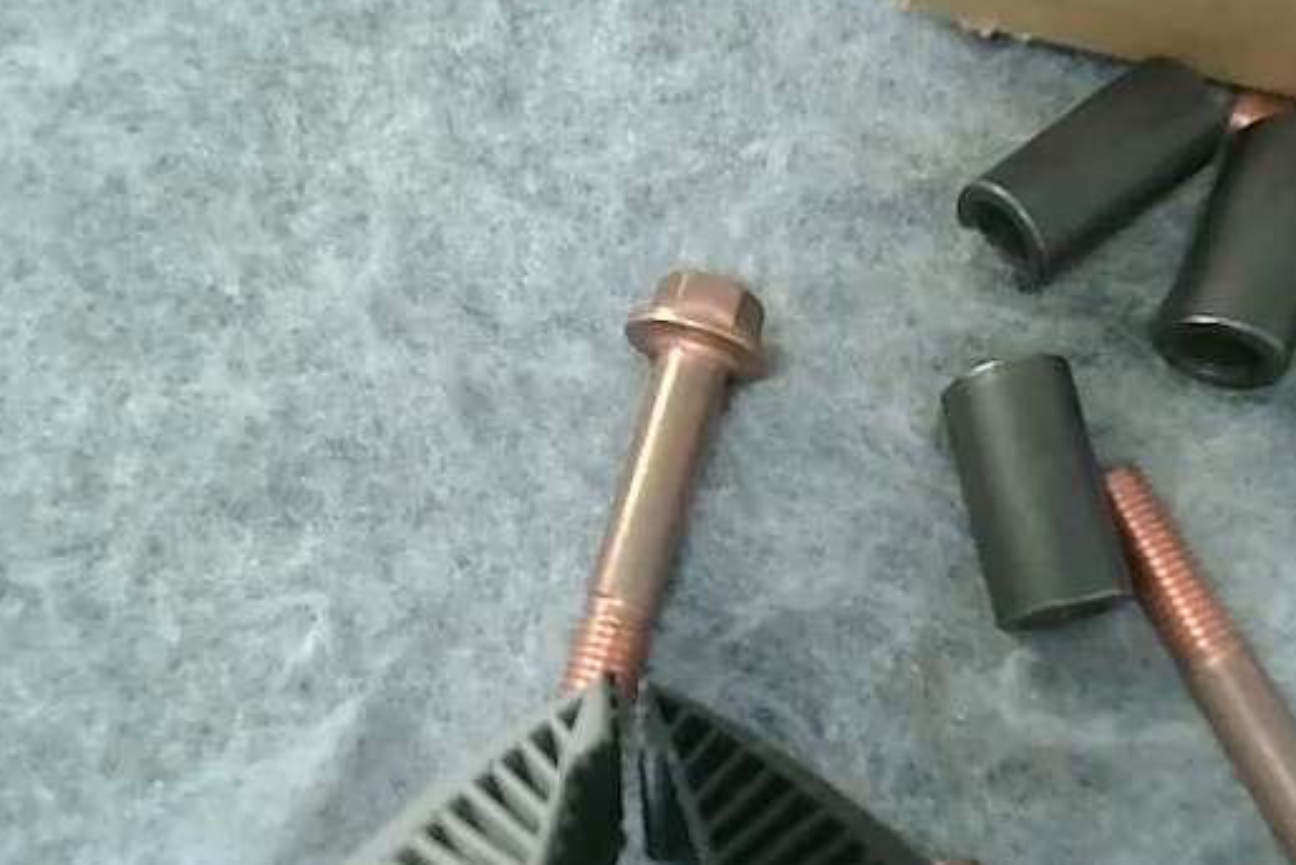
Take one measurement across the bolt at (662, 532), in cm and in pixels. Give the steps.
Actual size ≈ 5.3 cm
Edges: (634, 694), (708, 274)
Apparent size = √((708 - 634)² + (694 - 274)²) = 426 px
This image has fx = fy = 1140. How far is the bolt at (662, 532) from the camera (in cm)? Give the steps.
Depth = focal length · actual size / apparent size = 1140 · 5.3 / 426 = 14.2 cm
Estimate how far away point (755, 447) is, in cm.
15.0
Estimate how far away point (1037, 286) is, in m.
0.151
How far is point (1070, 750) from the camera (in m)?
0.143
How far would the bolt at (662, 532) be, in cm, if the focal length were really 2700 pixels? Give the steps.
Depth = focal length · actual size / apparent size = 2700 · 5.3 / 426 = 33.6 cm
